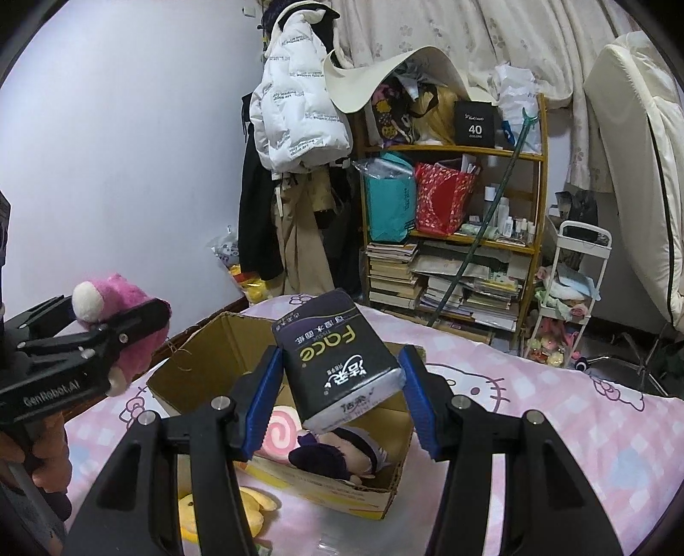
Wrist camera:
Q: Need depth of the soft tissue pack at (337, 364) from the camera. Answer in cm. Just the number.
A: 10.5
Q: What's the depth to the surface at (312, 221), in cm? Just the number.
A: 105.6
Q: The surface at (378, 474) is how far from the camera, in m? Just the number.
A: 0.213
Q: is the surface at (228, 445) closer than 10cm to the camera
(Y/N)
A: Y.
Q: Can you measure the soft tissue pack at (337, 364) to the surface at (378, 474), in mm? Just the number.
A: 197
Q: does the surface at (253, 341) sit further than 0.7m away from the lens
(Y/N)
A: N.
